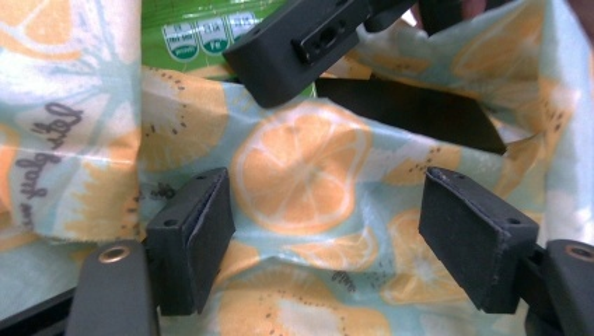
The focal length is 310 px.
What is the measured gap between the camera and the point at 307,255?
10.2cm

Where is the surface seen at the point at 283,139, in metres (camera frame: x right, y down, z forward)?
(-0.005, -0.010, 0.102)

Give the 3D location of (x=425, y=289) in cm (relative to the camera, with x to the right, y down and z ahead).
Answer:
(4.6, 4.4, 10.9)

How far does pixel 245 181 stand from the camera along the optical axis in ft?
0.330

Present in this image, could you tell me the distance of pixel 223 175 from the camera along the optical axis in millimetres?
92

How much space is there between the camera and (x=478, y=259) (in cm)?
7.5

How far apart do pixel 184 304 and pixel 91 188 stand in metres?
0.034

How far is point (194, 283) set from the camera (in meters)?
0.070

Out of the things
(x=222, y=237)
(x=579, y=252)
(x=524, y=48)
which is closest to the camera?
(x=579, y=252)

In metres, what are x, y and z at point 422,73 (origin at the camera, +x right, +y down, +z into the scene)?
(0.069, -0.052, 0.167)

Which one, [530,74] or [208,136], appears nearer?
[208,136]

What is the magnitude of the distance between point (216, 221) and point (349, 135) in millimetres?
52

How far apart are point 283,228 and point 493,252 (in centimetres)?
6.5

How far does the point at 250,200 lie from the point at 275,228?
15 mm

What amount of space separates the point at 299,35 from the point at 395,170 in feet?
0.216

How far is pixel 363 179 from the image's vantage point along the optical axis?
0.117 metres

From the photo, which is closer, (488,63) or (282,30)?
(282,30)

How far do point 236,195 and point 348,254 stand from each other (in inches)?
1.73

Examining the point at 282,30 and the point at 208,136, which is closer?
the point at 282,30

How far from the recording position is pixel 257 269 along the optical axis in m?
0.096

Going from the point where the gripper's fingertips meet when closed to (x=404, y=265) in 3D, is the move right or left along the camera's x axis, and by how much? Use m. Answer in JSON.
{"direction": "right", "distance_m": 0.030}

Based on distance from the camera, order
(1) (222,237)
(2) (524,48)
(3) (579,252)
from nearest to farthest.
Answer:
(3) (579,252), (1) (222,237), (2) (524,48)

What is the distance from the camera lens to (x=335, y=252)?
10.6 centimetres

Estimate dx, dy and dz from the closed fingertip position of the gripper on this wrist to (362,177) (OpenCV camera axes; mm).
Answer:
(15, -4, 3)

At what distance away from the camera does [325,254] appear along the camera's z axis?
0.105m

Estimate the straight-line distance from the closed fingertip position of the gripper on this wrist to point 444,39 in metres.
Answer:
0.086

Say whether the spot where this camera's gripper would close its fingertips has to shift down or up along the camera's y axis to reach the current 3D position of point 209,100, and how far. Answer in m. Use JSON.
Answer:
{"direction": "up", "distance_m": 0.028}
